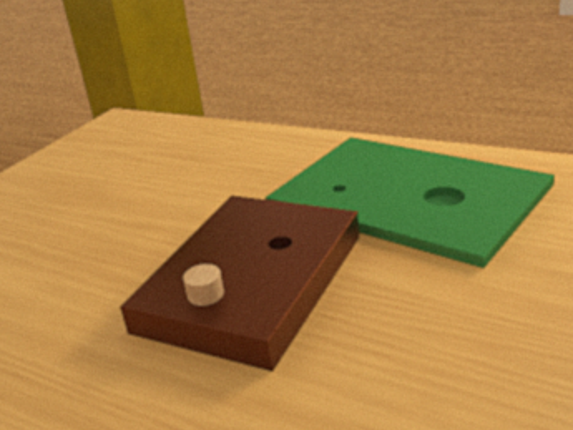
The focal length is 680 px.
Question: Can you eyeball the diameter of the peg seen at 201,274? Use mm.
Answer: 23 millimetres.

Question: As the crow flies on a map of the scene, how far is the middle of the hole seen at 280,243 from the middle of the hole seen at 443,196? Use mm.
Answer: 141 millimetres.

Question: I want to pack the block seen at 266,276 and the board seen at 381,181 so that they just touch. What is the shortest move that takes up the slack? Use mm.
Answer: 5 millimetres.

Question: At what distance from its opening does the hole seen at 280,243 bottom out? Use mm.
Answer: 6 millimetres.

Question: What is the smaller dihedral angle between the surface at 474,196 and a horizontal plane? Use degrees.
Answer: 1 degree.

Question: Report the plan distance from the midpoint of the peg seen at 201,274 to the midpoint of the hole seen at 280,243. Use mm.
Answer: 70 millimetres.

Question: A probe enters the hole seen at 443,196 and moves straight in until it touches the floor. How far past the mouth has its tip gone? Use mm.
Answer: 8 millimetres.

